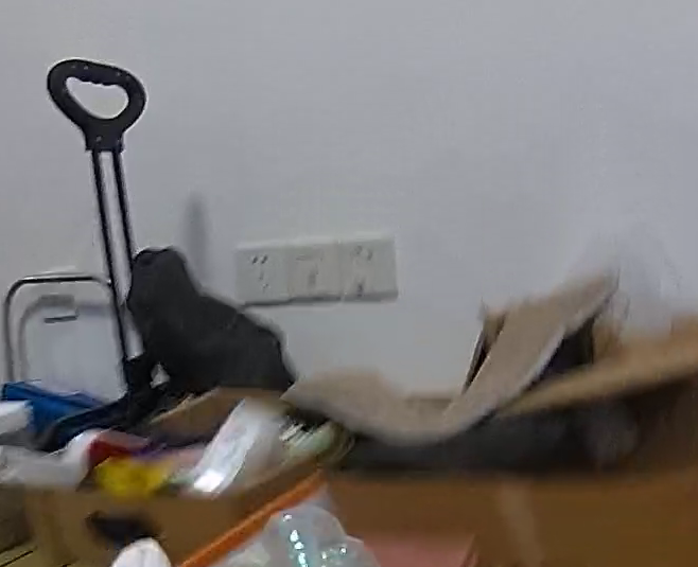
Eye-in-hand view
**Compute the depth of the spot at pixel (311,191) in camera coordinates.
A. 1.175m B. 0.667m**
A

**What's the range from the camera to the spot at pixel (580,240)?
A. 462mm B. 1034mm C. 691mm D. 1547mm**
B

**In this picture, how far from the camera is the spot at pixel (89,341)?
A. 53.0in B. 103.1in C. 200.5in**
A

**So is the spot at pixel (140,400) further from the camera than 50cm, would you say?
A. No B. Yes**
B

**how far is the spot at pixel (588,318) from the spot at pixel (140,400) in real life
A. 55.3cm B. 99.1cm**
A

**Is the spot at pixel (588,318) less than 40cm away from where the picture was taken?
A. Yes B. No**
B

